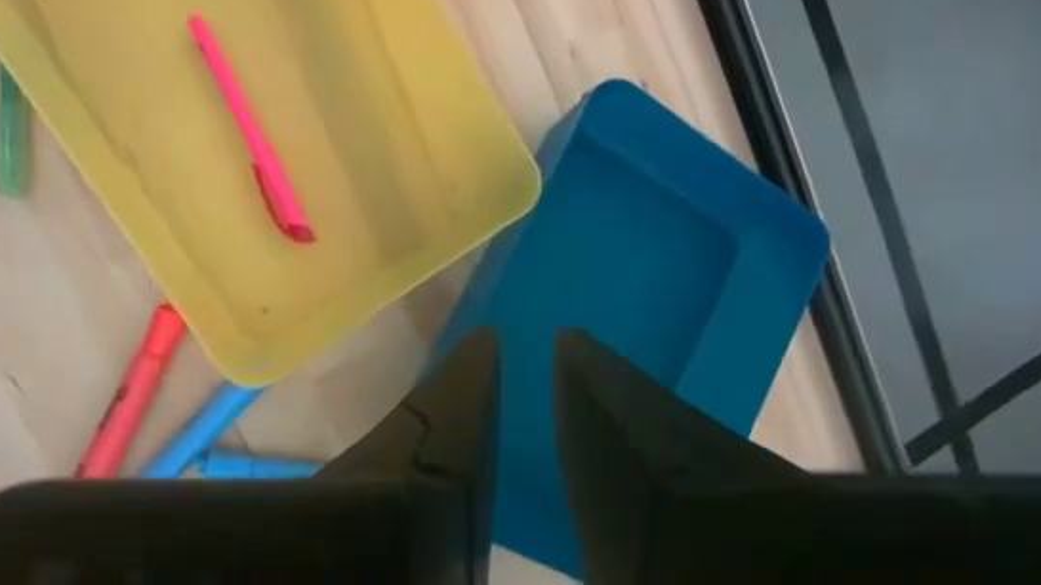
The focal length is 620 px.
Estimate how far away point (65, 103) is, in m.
0.323
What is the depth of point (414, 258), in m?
0.371
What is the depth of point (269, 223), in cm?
35.2
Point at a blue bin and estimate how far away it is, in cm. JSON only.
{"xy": [664, 254], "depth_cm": 42.8}
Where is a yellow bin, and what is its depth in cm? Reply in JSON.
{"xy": [414, 176], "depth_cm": 37.4}
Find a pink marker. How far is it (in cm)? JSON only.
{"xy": [283, 204], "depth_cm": 34.4}
